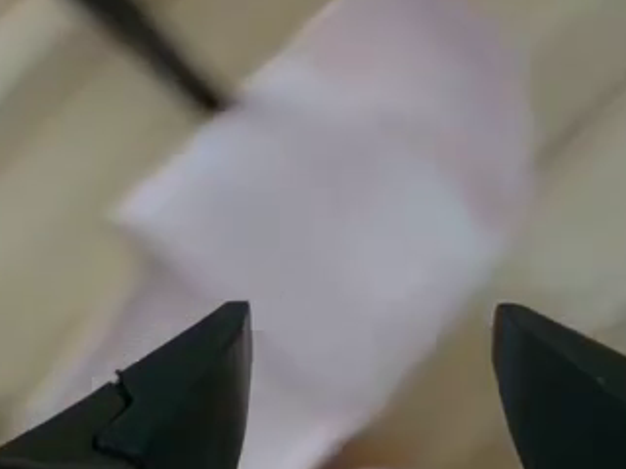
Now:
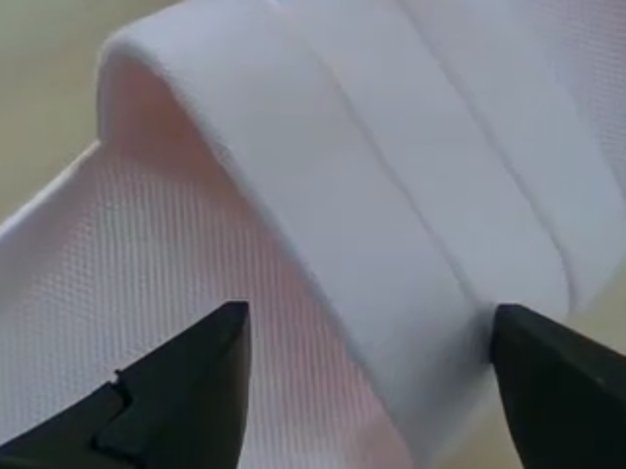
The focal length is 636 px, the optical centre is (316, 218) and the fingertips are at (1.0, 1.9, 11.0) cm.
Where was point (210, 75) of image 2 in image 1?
[185, 226]
